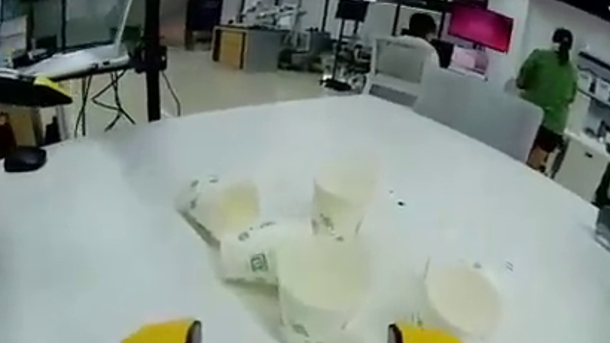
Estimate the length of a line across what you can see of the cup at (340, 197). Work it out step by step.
True size ≈ 6.1 cm
Endpoints: (314, 194), (370, 201)
Apparent size = sqrt((370 - 314)^2 + (201 - 194)^2) = 56 px
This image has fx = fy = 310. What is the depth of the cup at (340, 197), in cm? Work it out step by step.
Distance from the camera = focal length * true size / apparent size = 310 * 6.1 / 56 = 33.8 cm
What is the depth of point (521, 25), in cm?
340.5
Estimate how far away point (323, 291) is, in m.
0.21
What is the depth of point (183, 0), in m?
5.38
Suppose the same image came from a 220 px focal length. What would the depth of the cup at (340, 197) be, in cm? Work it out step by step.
Distance from the camera = focal length * true size / apparent size = 220 * 6.1 / 56 = 24.0 cm
